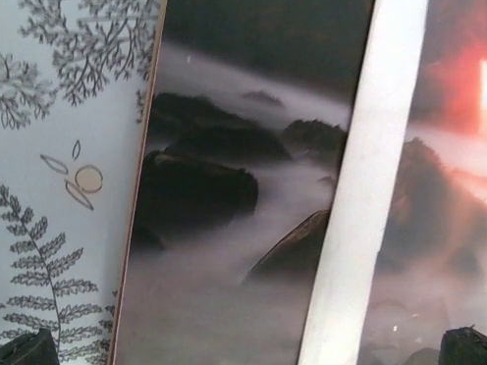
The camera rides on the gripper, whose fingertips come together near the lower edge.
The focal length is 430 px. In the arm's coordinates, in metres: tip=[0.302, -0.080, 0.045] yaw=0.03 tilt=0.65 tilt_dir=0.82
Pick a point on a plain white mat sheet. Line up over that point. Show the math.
Plain white mat sheet: pixel (346, 211)
Where the gripper would land: (193, 318)
Offset right in the picture ≈ 0.057 m
Offset up in the picture ≈ 0.030 m
Picture right, in the arm's axes = (cos(yaw), sin(yaw)) = (cos(0.03), sin(0.03)) = (1.000, 0.030)
Picture up, in the arm's axes = (-sin(yaw), cos(yaw)) = (-0.030, 1.000)
Move = offset right × picture right + offset up × picture up = 0.057 × (1.000, 0.030) + 0.030 × (-0.030, 1.000) = (0.056, 0.032) m
New position = tip + move = (0.302, -0.080) + (0.056, 0.032) = (0.358, -0.048) m
Distance to move = √(0.056² + 0.032²) = 0.064 m
Lined up to begin with (within 0.02 m)? 0.064 ≥ 0.02, so no
